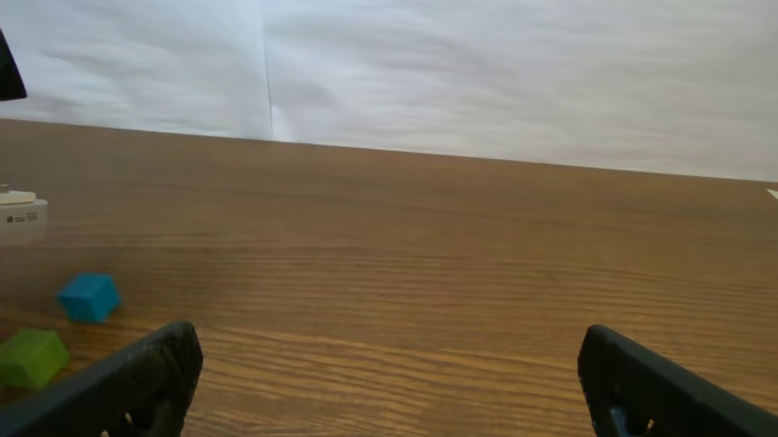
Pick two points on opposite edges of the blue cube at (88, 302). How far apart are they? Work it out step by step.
Real span ≈ 3.9 cm
Edges: (88, 273), (88, 322)
Span in the image = 322 - 273 = 49 px
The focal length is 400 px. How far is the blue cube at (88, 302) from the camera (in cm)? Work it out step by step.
Depth = focal length * real span / span in the image = 400 * 3.9 / 49 = 31.8 cm
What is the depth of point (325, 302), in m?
0.344
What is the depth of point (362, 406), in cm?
26.4
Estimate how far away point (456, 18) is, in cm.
52.7
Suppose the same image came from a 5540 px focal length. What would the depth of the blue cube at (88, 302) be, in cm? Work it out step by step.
Depth = focal length * real span / span in the image = 5540 * 3.9 / 49 = 440.9 cm
